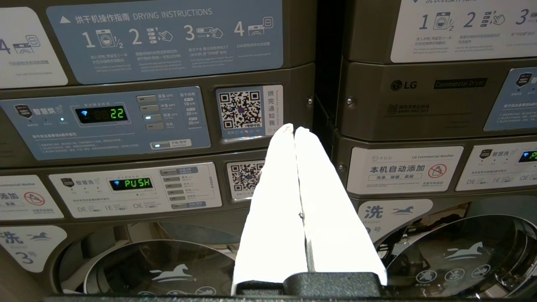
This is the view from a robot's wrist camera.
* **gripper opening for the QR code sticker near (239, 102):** 6.1 cm
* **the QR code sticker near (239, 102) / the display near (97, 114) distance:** 21.0 cm
